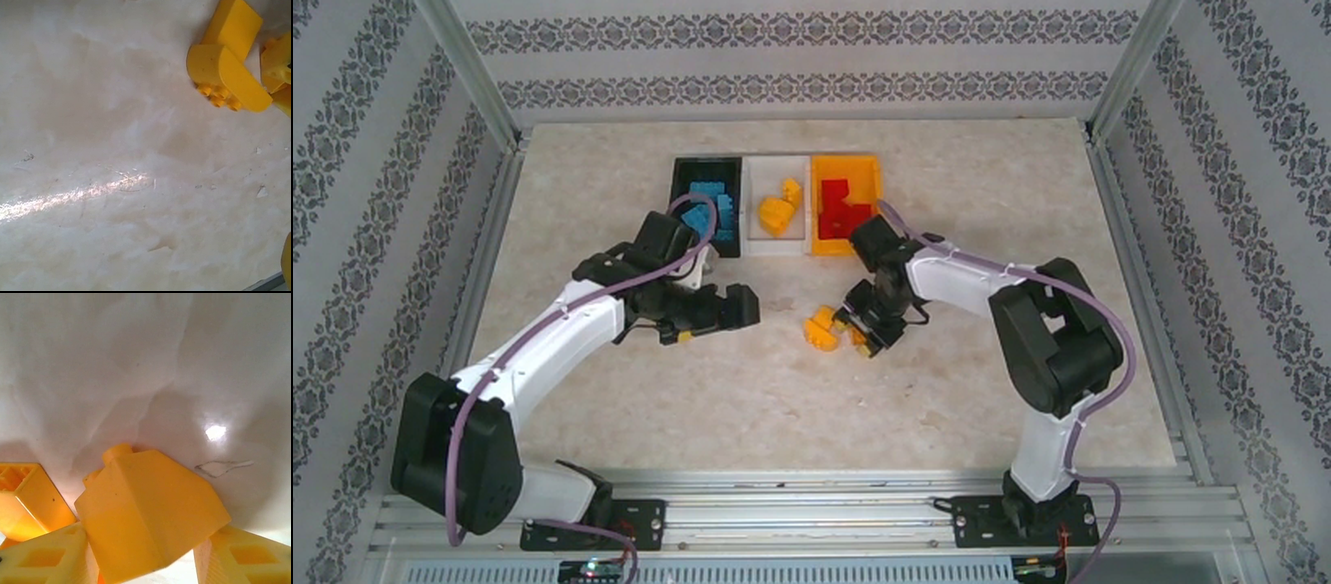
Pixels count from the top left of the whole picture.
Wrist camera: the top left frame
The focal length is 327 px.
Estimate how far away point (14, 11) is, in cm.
16.8
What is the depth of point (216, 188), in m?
0.27
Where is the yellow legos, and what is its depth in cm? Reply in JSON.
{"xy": [227, 57], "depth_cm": 20.2}
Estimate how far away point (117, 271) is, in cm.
23.7
